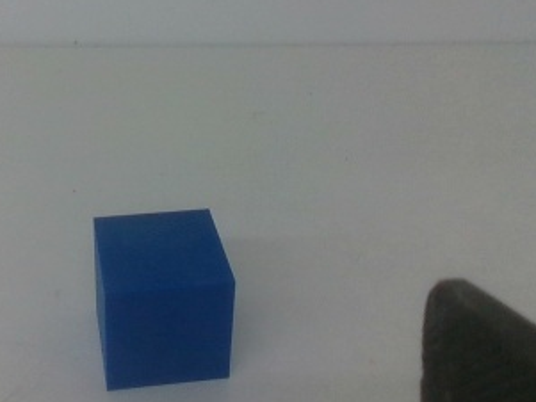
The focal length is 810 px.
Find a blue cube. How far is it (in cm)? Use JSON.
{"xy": [164, 276], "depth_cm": 31.1}
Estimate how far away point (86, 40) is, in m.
0.638
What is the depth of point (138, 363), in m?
0.325
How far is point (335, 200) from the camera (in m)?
0.455
